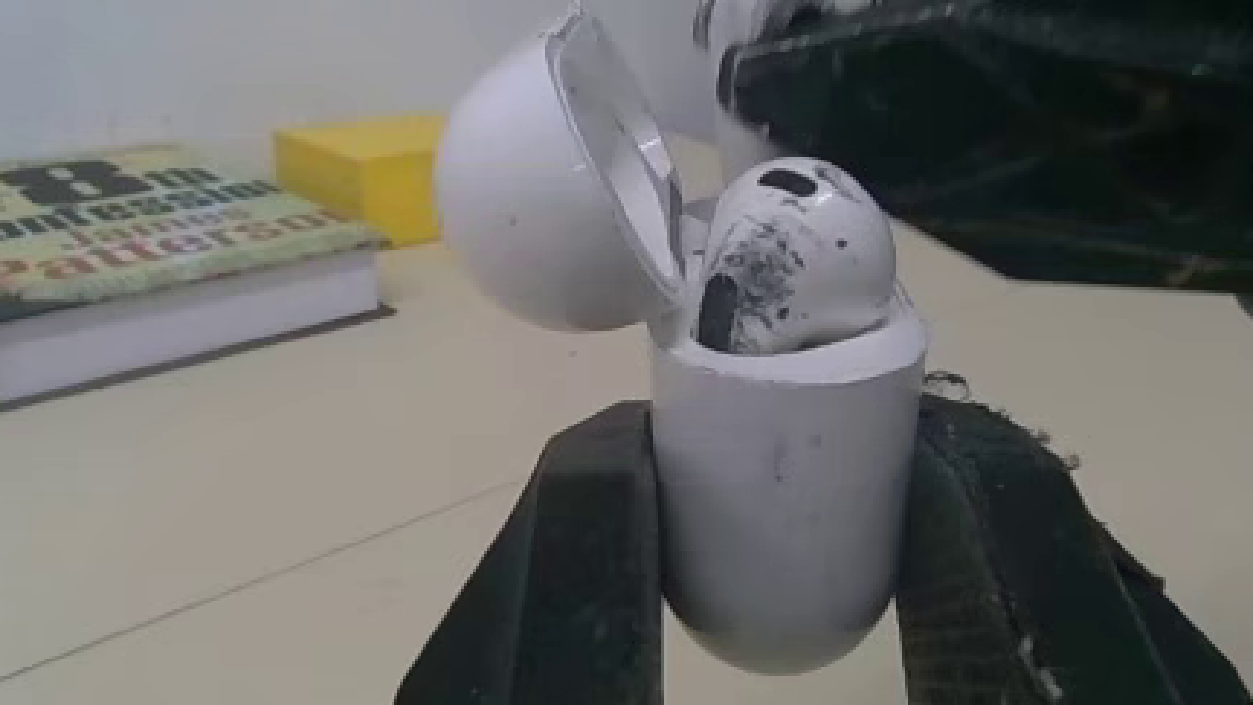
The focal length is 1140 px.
What would the coordinates of the earbud be in the camera's reference frame (x right, y down, z forward), in cm?
=> [0.8, -0.7, 7.6]
in camera coordinates (x right, y down, z forward), what is the position of the lid? use cm.
=> [-0.8, -1.1, 7.0]
